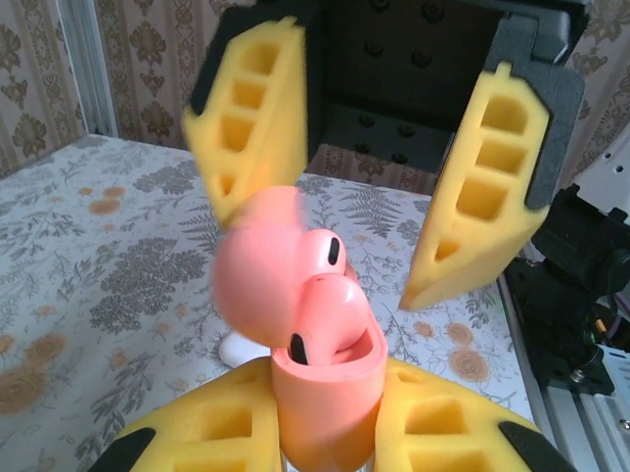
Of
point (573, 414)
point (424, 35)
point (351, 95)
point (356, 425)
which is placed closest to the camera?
point (356, 425)

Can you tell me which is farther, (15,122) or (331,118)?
(15,122)

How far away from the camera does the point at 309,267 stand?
0.074 meters

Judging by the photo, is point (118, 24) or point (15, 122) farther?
point (118, 24)

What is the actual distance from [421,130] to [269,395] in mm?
114

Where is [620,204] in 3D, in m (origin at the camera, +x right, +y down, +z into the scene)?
(0.267, -0.027, 0.343)

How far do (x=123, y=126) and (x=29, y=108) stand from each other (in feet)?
0.574

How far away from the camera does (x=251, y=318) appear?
0.209 feet

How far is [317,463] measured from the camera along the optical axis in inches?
2.80

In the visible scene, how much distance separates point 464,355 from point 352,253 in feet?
0.608

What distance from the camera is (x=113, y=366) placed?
348mm

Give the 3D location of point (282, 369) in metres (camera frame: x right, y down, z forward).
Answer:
(-0.005, 0.022, 0.065)

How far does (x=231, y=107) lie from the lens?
0.359 feet

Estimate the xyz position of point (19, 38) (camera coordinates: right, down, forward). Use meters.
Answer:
(-0.449, -0.301, 0.604)

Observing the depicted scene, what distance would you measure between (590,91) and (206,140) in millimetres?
678

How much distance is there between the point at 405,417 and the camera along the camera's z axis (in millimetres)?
65

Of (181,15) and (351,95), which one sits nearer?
(351,95)

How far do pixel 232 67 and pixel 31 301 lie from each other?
40.3 centimetres

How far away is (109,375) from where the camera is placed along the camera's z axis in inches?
13.41

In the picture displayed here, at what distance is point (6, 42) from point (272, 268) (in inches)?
29.36

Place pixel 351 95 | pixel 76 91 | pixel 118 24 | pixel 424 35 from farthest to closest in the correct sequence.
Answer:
1. pixel 76 91
2. pixel 118 24
3. pixel 351 95
4. pixel 424 35

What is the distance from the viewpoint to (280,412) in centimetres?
6.9

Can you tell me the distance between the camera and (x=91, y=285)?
16.70 inches
